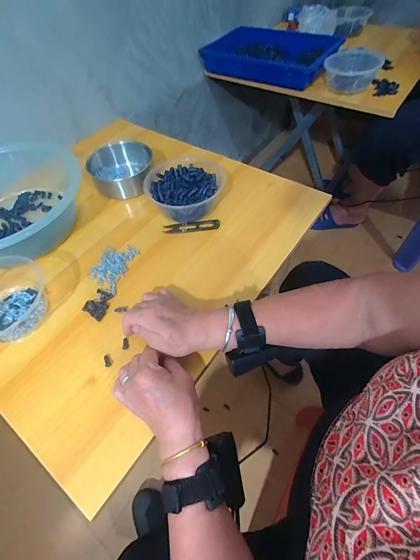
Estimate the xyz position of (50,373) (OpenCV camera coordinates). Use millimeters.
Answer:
(-206, 121, 373)

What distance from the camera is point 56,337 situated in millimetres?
405

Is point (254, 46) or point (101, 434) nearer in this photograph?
point (101, 434)

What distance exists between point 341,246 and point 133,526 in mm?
1007

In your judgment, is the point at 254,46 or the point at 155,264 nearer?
the point at 155,264

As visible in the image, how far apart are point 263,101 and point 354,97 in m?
0.468

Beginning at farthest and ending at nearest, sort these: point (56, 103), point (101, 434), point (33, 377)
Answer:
point (56, 103), point (33, 377), point (101, 434)

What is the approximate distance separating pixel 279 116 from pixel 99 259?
98.4 centimetres

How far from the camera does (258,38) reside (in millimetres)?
776

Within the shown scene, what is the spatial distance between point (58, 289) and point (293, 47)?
32.36 inches

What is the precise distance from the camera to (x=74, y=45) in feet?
1.896

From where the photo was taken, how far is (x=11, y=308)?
427 mm

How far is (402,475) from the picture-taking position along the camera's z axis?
18.7 cm

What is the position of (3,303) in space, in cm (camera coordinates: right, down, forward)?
(-30.7, 3.5, 42.9)

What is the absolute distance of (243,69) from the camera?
71.7 centimetres

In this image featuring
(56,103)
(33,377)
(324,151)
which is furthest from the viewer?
(324,151)

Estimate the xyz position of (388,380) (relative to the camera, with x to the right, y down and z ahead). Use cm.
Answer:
(15.4, 8.7, 24.9)

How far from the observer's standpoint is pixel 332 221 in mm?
1032

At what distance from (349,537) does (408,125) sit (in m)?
0.893

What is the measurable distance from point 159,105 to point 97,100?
196mm

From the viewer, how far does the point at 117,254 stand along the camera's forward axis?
0.473m

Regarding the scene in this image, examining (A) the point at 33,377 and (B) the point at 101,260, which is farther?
(B) the point at 101,260

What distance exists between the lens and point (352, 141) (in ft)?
3.716
